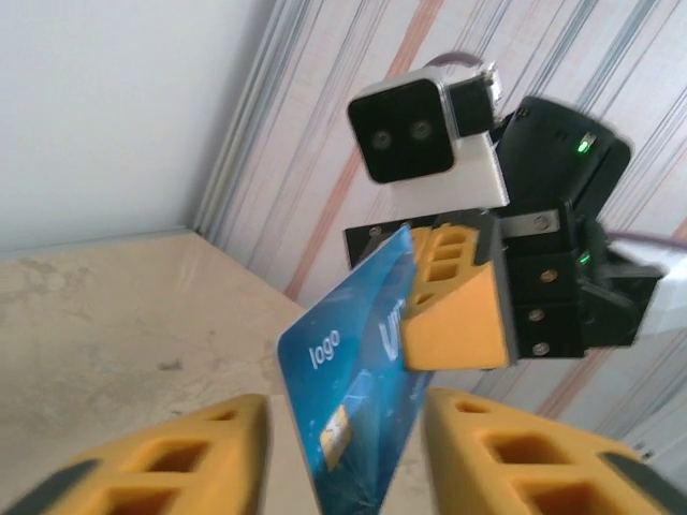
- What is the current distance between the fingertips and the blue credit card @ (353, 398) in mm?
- 4 mm.
